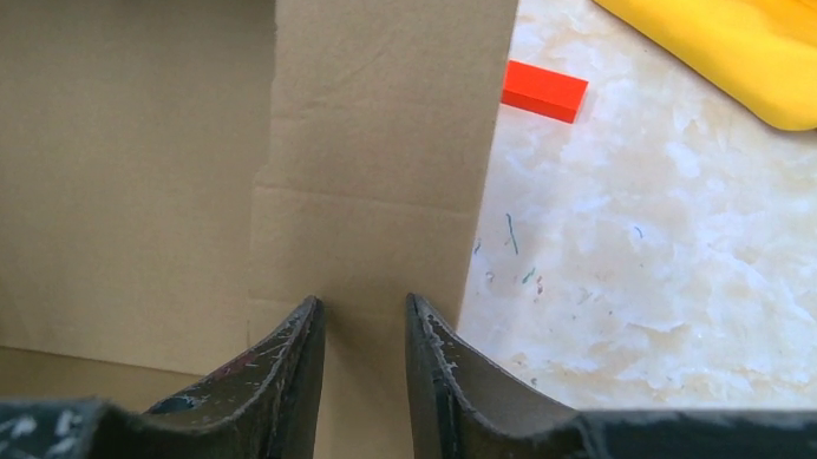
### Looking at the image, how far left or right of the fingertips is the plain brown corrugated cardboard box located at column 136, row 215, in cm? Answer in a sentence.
In the left-right direction, the plain brown corrugated cardboard box located at column 136, row 215 is displaced from the claw by 9.2 cm left.

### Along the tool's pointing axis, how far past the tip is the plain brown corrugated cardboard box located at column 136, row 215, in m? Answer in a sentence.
Counting only the direction the gripper points, the plain brown corrugated cardboard box located at column 136, row 215 is ahead of the jaw tips by 0.057 m.

